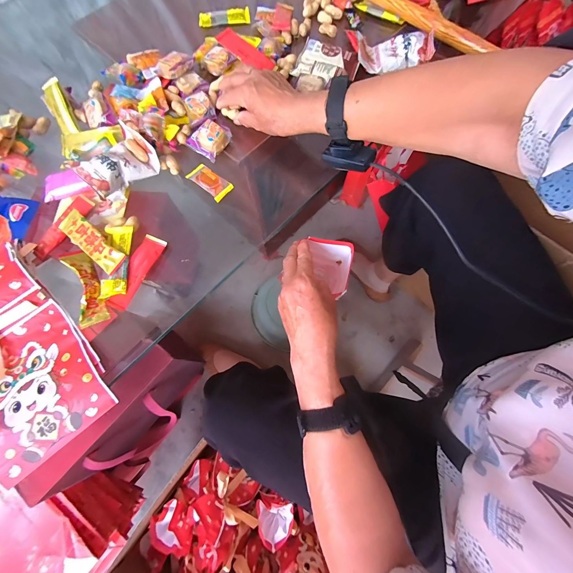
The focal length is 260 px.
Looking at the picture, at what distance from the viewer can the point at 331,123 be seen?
1.062 ft

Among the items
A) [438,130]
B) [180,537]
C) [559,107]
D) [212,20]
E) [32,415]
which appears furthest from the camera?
[212,20]

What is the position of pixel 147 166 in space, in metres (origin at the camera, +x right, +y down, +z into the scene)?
(-0.211, -0.181, 0.397)

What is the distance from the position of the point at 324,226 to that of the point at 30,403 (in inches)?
32.26

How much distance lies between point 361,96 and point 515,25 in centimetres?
74.3

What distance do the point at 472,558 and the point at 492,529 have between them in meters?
0.033

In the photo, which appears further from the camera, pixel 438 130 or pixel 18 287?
pixel 18 287

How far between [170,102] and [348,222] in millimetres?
630

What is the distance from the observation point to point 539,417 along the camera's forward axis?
0.706 feet

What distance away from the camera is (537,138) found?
0.651 feet

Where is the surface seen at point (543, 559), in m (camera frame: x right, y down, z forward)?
(0.161, 0.171, 0.164)

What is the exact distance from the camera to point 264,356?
0.809 meters

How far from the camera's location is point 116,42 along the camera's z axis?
67.7 centimetres

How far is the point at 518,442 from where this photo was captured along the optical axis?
22.1cm

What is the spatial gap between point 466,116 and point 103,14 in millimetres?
906

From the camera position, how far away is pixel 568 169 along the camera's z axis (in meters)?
0.176

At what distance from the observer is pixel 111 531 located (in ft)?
1.551

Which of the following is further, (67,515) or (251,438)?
(67,515)

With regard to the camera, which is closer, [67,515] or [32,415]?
[32,415]

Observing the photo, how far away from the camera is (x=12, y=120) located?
0.420 m

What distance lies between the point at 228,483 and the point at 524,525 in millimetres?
429

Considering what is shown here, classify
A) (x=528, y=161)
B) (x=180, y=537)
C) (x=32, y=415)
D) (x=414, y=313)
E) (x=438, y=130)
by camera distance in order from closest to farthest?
(x=528, y=161)
(x=438, y=130)
(x=32, y=415)
(x=180, y=537)
(x=414, y=313)

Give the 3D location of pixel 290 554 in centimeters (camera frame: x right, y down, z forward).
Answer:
(0.7, 46.9, 45.8)
